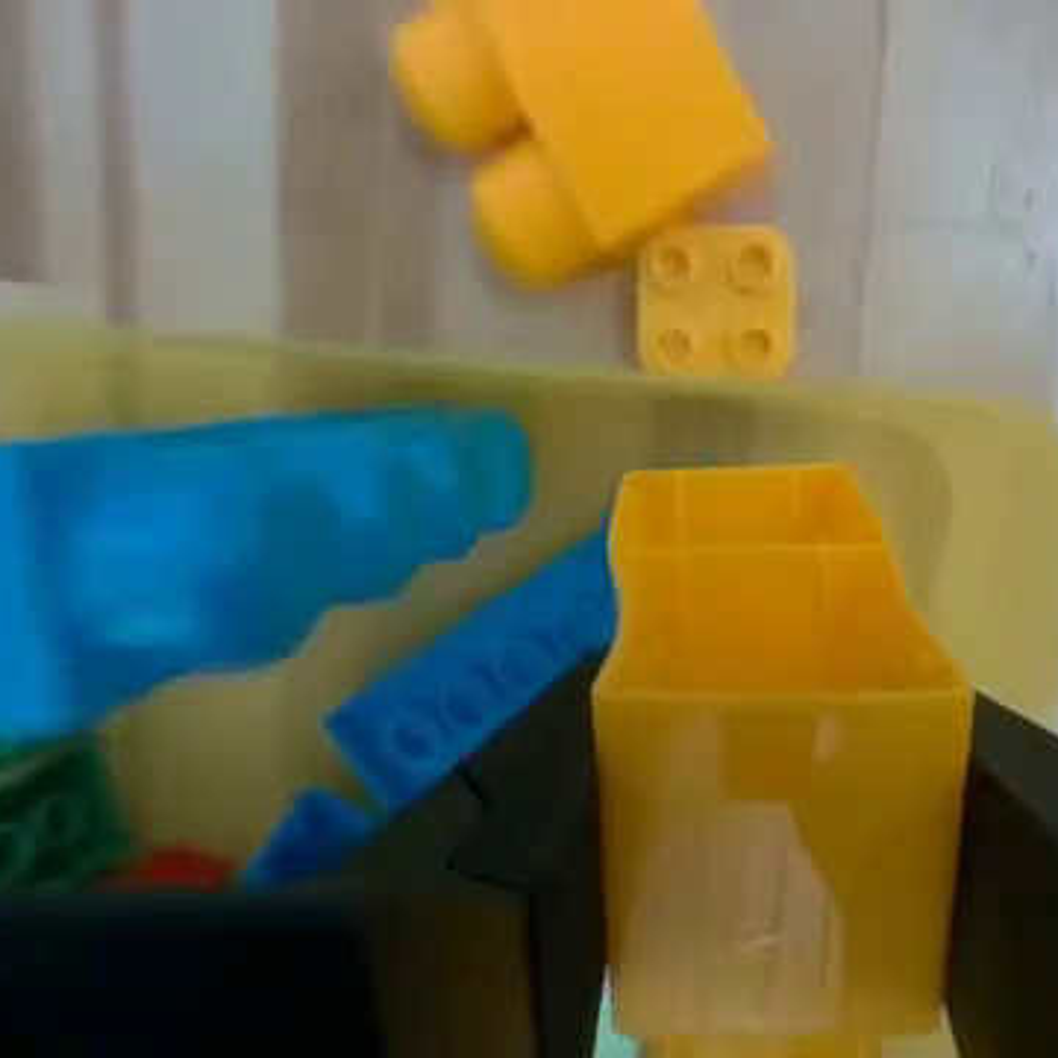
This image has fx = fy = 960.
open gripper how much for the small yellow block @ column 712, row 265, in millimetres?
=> About 32 millimetres
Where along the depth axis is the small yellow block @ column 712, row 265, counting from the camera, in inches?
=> About 7.6 inches
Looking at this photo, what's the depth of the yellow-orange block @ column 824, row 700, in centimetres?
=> About 8.0 centimetres
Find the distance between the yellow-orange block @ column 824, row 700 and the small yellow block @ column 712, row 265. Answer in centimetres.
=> About 13.2 centimetres
